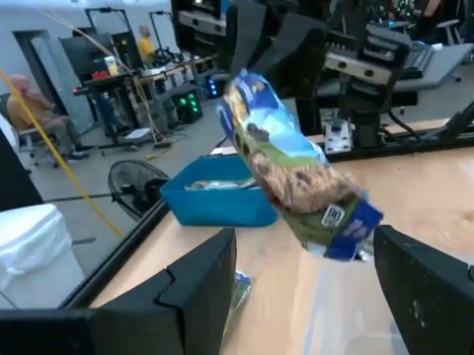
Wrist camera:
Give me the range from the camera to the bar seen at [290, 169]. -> around 125 mm
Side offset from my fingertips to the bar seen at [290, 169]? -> left: 3 mm
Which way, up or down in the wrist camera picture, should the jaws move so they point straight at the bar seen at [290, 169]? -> up
